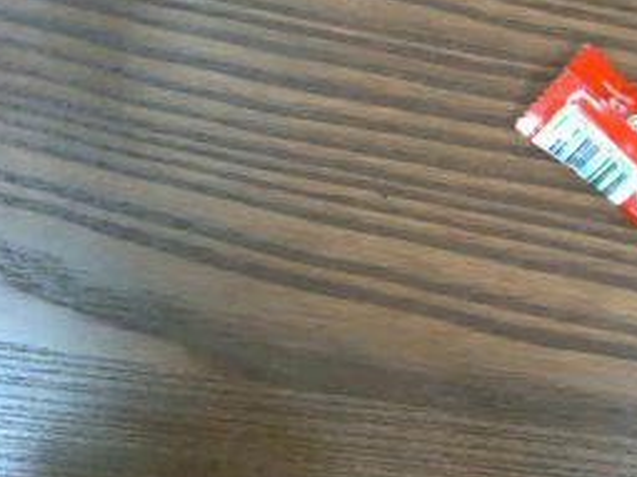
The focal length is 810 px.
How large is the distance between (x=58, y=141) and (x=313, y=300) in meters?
0.094

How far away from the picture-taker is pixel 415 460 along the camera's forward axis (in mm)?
265

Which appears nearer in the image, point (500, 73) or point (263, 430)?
point (500, 73)

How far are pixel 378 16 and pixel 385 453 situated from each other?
139mm

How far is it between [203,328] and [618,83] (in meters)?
0.150

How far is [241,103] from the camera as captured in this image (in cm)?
25.1

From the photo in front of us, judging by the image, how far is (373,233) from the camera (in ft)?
0.831

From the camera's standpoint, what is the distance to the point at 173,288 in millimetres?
263

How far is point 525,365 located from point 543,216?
0.048 meters

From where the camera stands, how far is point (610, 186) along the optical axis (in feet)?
0.785

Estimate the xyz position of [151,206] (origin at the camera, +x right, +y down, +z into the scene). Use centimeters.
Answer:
(-5.2, -1.0, 25.9)

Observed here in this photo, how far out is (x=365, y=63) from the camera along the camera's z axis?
0.244m

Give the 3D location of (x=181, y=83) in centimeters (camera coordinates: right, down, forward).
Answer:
(-4.2, -4.8, 25.1)

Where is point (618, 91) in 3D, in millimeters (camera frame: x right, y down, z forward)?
(90, -44, 235)

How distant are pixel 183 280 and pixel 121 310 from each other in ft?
0.074

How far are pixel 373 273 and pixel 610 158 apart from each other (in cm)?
8.1

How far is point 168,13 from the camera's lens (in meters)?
0.248

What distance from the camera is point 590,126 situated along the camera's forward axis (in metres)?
0.237

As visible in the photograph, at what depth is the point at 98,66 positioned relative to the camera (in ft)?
0.829

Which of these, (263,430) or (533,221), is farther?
(263,430)
